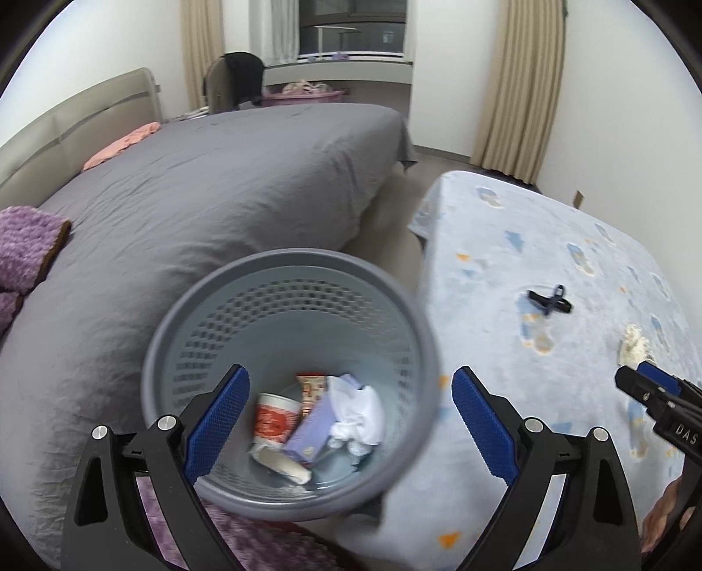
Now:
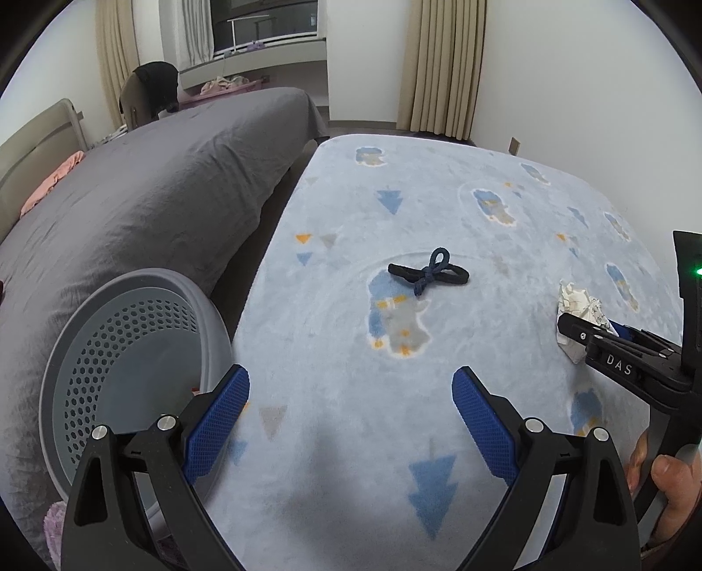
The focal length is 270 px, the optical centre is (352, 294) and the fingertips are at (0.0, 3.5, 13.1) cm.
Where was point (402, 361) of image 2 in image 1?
[542, 357]
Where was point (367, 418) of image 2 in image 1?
[526, 391]
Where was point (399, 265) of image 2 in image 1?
[535, 293]
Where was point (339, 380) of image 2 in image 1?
[508, 364]
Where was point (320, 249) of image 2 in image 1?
[478, 269]
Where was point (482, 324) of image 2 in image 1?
[581, 341]
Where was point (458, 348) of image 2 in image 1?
[569, 354]
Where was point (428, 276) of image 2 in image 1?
[554, 303]
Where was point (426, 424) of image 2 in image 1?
[556, 398]
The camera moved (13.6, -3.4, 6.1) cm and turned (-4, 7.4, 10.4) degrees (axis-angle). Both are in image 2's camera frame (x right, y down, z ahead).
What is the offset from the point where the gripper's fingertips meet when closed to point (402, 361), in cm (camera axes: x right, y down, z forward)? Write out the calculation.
In image 1: (542, 357)
Lens distortion: too large to triangulate
Depth ≈ 18.7 cm
Right of the camera ≈ 3.6 cm
Down from the camera ≈ 4.8 cm
Offset = (right, down, depth) − fingertips = (3.6, 4.8, 18.7) − (0.0, 3.5, 13.1) = (3.6, 1.3, 5.6) cm
Between the fingers? no
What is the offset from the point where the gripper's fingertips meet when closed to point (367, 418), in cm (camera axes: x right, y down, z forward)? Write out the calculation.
In image 1: (526, 391)
Lens distortion: too large to triangulate
Depth ≈ 16.1 cm
Right of the camera ≈ 1.0 cm
Down from the camera ≈ 8.0 cm
Offset = (right, down, depth) − fingertips = (1.0, 8.0, 16.1) − (0.0, 3.5, 13.1) = (1.0, 4.5, 3.0) cm
Between the fingers? no
